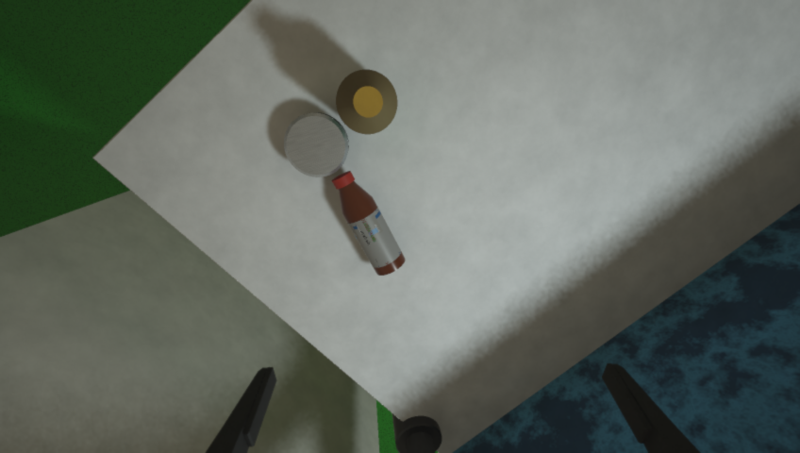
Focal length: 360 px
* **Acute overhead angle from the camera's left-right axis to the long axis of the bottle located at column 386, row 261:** 64°
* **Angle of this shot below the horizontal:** 71°
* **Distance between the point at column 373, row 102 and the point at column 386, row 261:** 0.240 m
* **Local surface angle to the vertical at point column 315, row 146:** 90°
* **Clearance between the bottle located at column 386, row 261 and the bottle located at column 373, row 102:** 0.058 m
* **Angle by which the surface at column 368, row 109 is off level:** 0°
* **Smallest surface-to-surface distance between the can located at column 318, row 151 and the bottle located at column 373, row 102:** 0.009 m
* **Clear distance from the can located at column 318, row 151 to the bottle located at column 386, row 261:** 0.009 m
